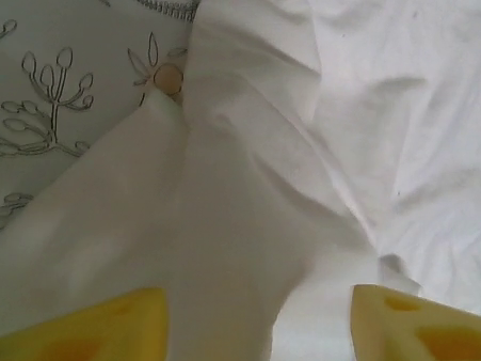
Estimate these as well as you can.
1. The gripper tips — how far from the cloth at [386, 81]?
14.3 cm
